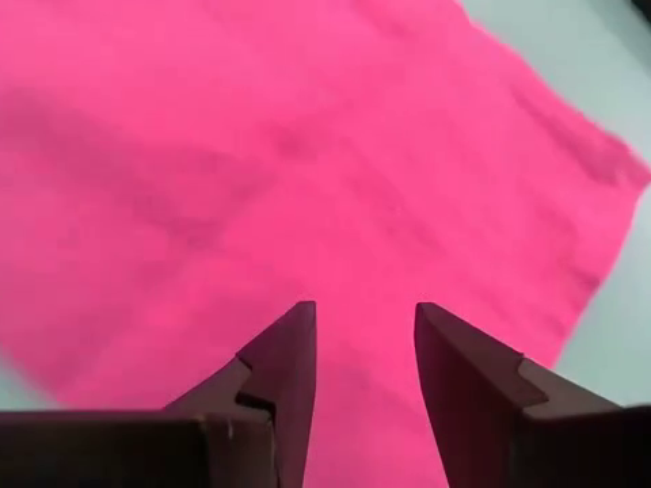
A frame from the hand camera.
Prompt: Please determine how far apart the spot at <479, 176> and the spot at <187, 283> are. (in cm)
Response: About 12.4 cm.

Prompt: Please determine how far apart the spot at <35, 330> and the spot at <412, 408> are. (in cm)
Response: About 11.2 cm.

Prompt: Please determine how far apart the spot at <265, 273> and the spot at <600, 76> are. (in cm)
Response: About 22.1 cm.

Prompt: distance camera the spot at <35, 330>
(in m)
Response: About 0.110 m.

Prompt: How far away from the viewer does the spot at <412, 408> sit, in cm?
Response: About 14.3 cm.

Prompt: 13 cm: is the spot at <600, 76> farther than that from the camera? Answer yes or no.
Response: Yes.

